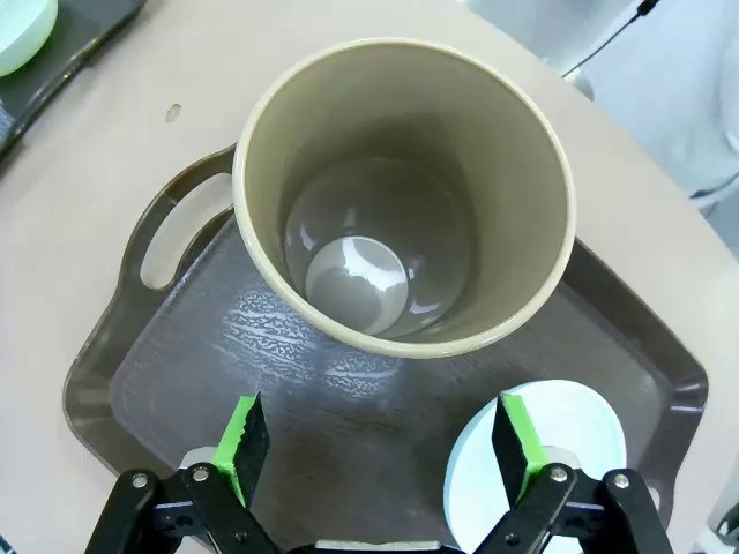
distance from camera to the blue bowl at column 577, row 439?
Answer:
Roughly 0.200 m from the viewpoint.
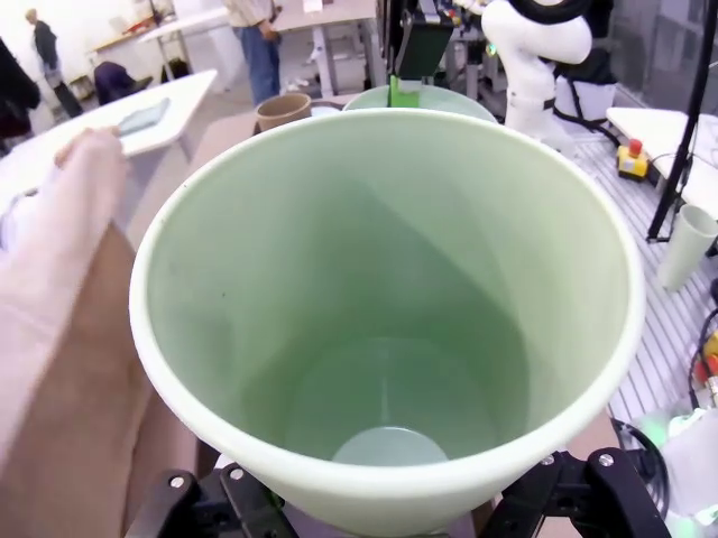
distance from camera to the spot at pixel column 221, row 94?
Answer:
Roughly 3.650 m from the viewpoint.
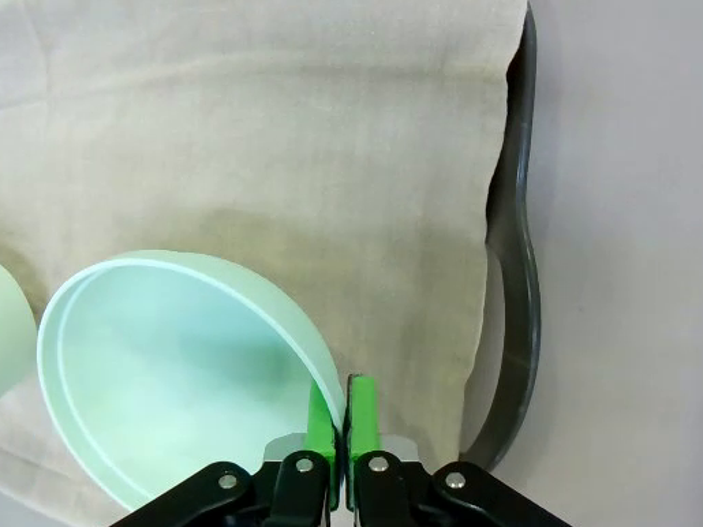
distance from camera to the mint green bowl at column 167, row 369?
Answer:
Roughly 0.171 m from the viewpoint.
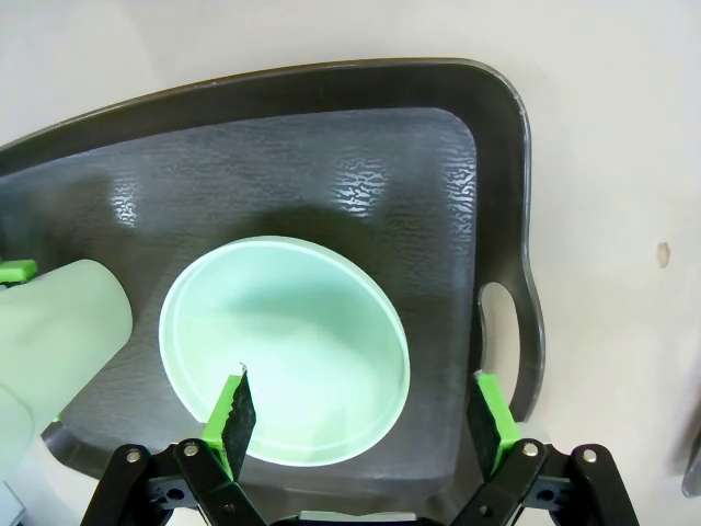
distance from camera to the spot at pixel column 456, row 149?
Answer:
Roughly 0.177 m from the viewpoint.
